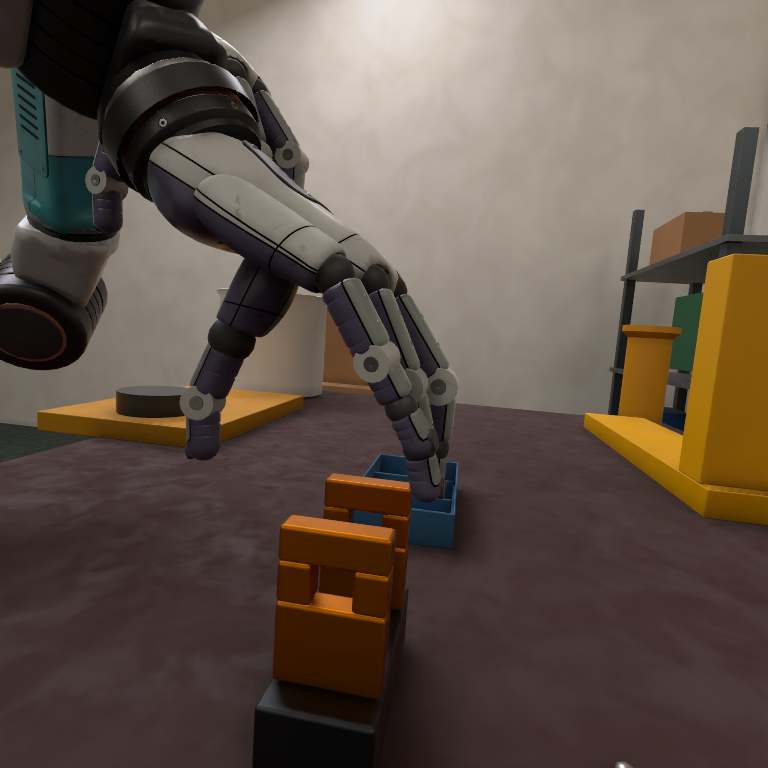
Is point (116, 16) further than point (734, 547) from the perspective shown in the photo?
No

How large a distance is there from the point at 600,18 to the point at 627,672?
403.7 centimetres

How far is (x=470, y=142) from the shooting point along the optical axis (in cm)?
333.4

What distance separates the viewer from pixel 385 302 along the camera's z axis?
181 mm

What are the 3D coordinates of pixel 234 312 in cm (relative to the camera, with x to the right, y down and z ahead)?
(-7.0, -3.3, 22.2)

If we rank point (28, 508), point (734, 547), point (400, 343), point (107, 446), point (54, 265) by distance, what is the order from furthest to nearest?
1. point (107, 446)
2. point (734, 547)
3. point (28, 508)
4. point (54, 265)
5. point (400, 343)

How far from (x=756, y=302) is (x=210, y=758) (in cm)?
65.2

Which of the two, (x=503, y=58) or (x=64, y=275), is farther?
(x=503, y=58)

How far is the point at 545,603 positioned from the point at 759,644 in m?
0.136

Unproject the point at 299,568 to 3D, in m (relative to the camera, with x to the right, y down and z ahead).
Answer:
(-0.035, 0.077, 0.199)

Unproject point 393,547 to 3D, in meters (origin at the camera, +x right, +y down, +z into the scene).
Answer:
(0.004, 0.067, 0.196)

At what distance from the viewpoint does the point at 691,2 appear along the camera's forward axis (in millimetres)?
3031

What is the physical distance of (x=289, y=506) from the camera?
498 mm

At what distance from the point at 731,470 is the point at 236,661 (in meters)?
0.577

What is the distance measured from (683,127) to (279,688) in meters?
3.953

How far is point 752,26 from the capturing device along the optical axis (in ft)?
9.800

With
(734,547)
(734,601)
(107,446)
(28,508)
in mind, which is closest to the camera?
(734,601)

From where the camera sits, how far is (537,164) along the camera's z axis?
327.4cm

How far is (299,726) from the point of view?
0.188 metres

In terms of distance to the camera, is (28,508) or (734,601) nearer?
(734,601)

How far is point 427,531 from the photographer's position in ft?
1.395

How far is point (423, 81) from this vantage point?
3349 mm

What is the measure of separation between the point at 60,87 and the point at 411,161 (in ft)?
11.609
